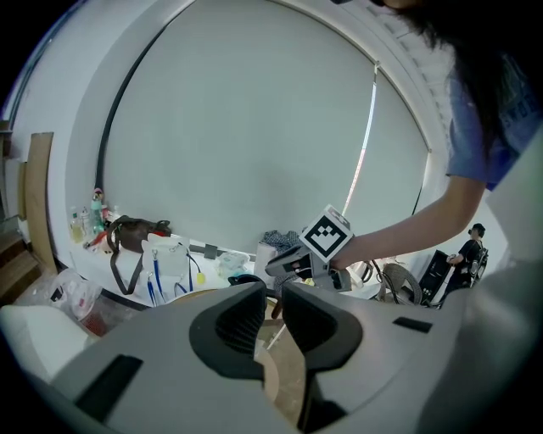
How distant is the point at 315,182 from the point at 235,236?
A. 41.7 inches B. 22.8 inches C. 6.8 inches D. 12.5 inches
B
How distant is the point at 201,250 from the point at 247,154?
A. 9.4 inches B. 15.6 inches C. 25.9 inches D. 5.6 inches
C
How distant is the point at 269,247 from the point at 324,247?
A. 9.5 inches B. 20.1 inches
B
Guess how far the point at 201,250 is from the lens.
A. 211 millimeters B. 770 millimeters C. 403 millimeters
B
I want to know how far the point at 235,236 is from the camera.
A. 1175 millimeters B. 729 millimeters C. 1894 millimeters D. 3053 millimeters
B
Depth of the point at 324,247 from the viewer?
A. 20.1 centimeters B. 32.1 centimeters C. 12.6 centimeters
A
